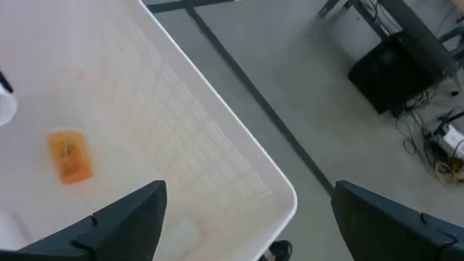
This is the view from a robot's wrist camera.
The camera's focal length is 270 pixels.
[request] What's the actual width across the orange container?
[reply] 4.3 cm
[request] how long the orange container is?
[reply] 7.5 cm
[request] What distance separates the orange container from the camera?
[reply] 37.2 cm
